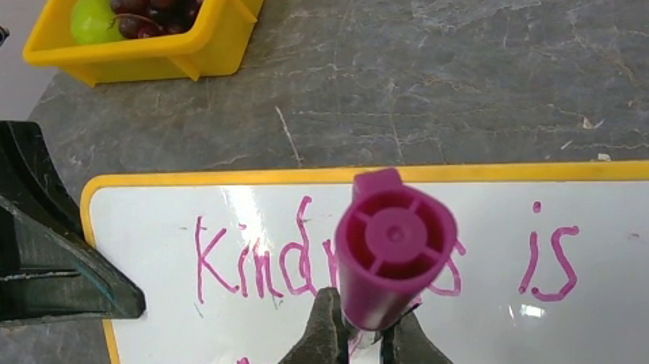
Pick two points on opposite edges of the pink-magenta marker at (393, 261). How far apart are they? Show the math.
Physical size ~ 1.3 cm
Endpoints: (340, 223), (427, 286)
Apparent size = sqrt((427 - 340)**2 + (286 - 223)**2) = 107 px
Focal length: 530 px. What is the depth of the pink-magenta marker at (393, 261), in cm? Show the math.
Depth = focal length * physical size / apparent size = 530 * 1.3 / 107 = 6.4 cm
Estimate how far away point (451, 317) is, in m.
0.188
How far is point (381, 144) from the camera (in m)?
0.375
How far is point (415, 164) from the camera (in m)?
0.357
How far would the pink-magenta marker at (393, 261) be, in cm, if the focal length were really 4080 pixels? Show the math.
Depth = focal length * physical size / apparent size = 4080 * 1.3 / 107 = 49.6 cm
